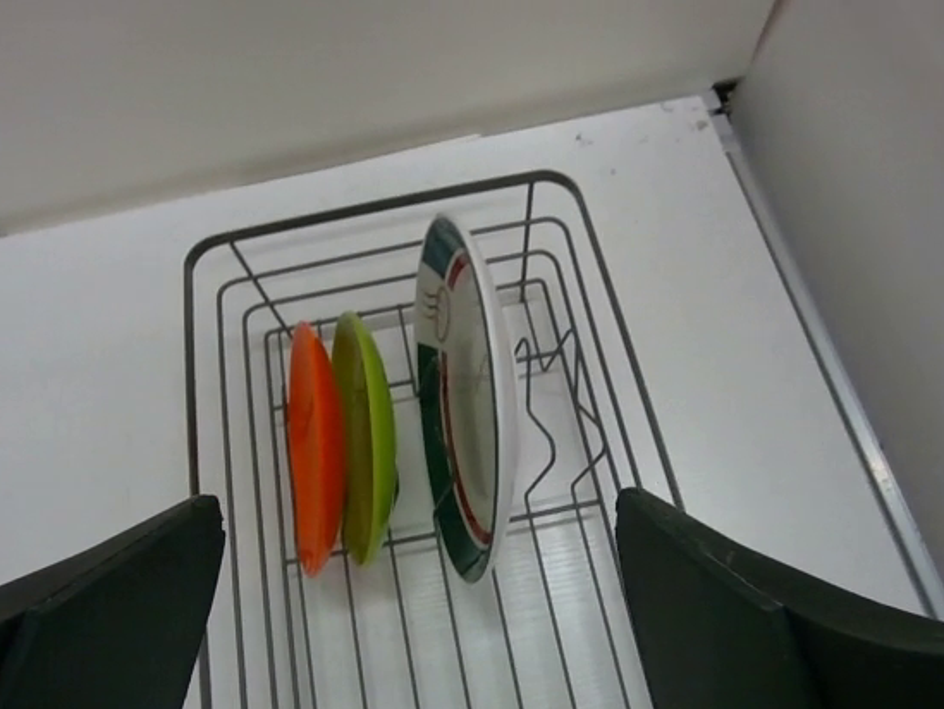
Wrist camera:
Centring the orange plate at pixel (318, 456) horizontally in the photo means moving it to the right.
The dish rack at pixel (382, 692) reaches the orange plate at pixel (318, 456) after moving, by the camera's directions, 2 centimetres left, 15 centimetres up and 8 centimetres back.
